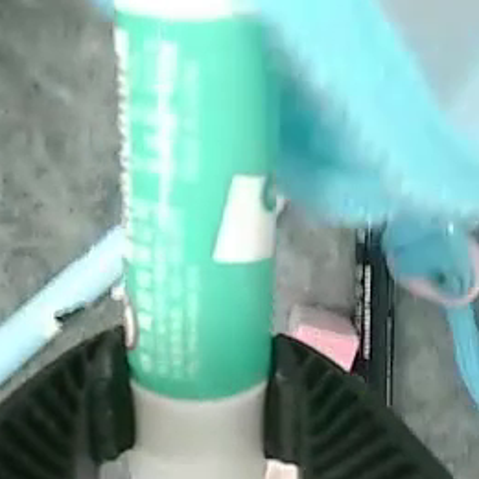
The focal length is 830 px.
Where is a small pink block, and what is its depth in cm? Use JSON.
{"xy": [325, 330], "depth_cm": 20.6}
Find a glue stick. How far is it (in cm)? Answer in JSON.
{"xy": [198, 81], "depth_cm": 9.8}
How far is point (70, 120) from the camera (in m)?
0.202
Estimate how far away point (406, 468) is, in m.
0.098
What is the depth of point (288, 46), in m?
0.101
